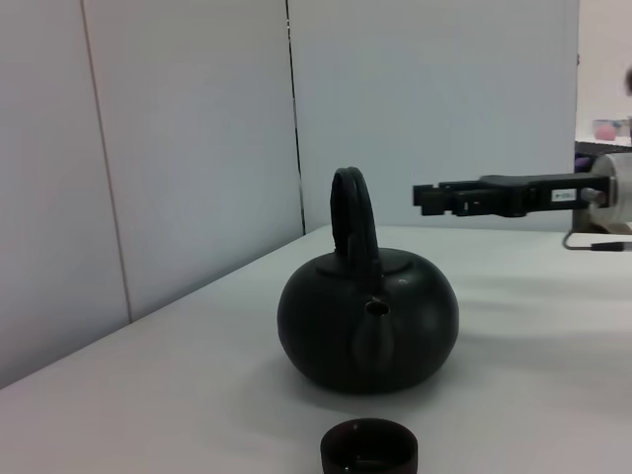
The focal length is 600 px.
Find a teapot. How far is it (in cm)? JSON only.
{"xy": [368, 330], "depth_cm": 37.7}
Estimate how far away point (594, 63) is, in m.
2.115
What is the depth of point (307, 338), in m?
0.407
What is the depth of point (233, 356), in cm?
51.0
